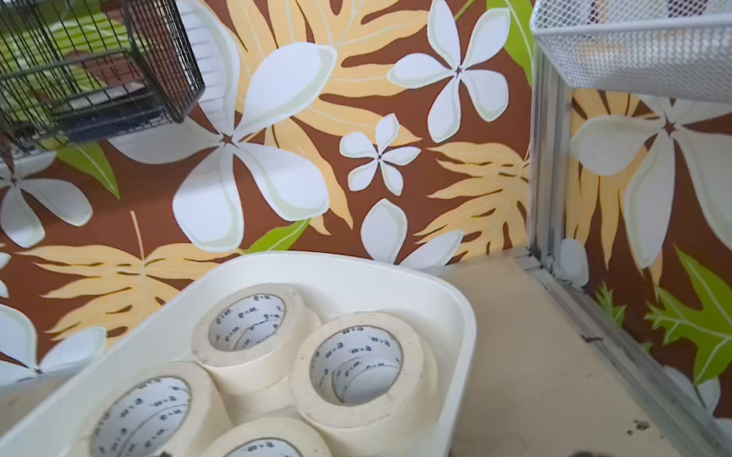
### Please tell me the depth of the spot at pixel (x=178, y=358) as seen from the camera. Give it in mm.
Maybe 418 millimeters.

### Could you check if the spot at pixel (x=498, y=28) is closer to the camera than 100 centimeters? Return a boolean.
True

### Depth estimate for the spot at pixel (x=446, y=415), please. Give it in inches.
Around 10.3 inches.

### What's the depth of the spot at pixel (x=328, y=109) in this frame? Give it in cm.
The camera is 46.8 centimeters from the spot at pixel (x=328, y=109).

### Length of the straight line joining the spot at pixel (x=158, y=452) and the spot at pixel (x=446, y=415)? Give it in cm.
Around 22.1 centimeters, point to point.

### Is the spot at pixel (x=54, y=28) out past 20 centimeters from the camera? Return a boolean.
True

